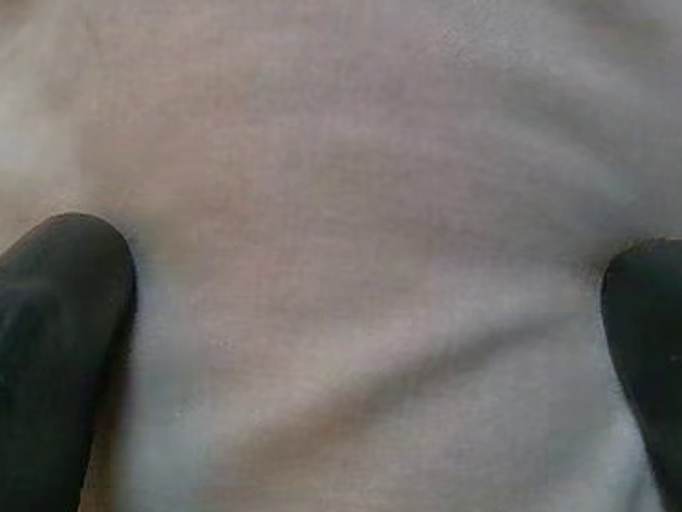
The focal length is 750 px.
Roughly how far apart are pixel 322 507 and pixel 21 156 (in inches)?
2.85

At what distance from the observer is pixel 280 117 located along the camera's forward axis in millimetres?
93

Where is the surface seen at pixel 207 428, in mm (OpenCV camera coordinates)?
(-16, 21, 90)

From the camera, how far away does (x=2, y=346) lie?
6.7 cm

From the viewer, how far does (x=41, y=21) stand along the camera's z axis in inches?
4.59

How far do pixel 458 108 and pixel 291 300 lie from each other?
1.26 inches

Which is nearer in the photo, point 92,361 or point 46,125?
point 92,361

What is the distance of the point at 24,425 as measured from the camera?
67 mm

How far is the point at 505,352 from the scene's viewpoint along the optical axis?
9.2 centimetres

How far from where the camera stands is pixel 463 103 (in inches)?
3.69

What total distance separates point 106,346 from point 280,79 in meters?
0.040

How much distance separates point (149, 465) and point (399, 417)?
0.102 ft

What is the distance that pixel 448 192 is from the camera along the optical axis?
0.305 feet

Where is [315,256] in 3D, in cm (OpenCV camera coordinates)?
(-0.3, 0.0, 9.2)

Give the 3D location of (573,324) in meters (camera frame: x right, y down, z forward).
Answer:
(0.030, 0.009, 0.097)

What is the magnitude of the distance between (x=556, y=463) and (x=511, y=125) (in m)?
0.042

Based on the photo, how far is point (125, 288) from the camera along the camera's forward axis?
3.76 inches

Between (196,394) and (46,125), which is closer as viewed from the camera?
(196,394)

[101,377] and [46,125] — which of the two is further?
[46,125]

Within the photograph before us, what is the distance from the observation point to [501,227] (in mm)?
94

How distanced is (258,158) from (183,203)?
0.040ft
